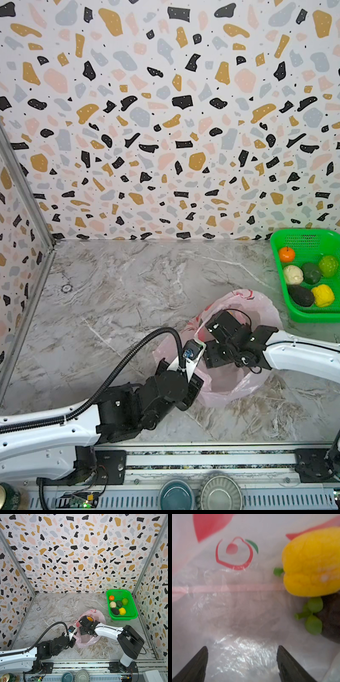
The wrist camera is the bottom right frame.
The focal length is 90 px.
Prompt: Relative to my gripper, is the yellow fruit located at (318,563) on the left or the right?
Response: Right

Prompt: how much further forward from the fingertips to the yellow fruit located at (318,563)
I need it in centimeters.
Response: 2.1 centimeters

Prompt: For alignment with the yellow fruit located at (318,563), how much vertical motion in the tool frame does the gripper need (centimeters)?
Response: Up 7.5 centimeters

